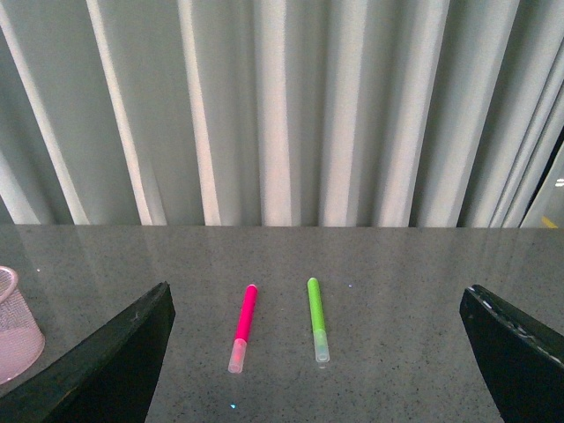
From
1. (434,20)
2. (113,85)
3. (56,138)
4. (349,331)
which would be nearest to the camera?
(349,331)

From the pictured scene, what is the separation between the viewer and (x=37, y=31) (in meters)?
0.506

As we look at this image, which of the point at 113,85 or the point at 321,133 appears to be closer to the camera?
the point at 113,85

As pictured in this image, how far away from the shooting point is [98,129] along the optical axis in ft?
2.014

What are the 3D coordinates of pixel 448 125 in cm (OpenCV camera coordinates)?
(27.4, -14.9, 57.3)

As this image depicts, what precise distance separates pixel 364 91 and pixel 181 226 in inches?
16.05

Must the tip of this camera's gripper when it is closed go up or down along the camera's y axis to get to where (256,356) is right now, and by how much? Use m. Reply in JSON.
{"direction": "down", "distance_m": 0.142}

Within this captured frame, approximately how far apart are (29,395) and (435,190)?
0.662 m

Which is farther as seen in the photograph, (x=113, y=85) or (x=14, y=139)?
(x=14, y=139)

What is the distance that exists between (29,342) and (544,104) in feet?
2.506

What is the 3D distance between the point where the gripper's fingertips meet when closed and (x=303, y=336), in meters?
0.359

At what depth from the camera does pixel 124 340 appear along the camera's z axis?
0.247ft

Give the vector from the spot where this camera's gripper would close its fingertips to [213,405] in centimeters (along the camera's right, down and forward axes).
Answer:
(-7.8, 17.2, 25.6)

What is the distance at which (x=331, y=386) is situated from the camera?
0.375m

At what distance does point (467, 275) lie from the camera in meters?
0.541

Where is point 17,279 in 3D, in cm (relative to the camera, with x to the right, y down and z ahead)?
(-29.0, 7.0, 38.0)

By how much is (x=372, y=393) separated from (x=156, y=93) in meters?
0.535

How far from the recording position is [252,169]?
66.3cm

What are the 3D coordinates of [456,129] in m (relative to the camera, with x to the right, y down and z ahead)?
(0.282, -0.140, 0.567)

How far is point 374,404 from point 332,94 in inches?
17.24

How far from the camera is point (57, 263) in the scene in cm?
57.1

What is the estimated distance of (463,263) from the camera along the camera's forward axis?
0.569 metres

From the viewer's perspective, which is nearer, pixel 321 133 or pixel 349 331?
pixel 349 331

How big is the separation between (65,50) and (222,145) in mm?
276

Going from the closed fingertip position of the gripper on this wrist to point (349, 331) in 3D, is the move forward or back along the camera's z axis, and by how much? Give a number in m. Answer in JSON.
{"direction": "forward", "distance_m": 0.340}

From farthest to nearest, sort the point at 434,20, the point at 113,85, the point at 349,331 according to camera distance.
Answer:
the point at 113,85 > the point at 434,20 > the point at 349,331

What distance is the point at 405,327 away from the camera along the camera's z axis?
44.6cm
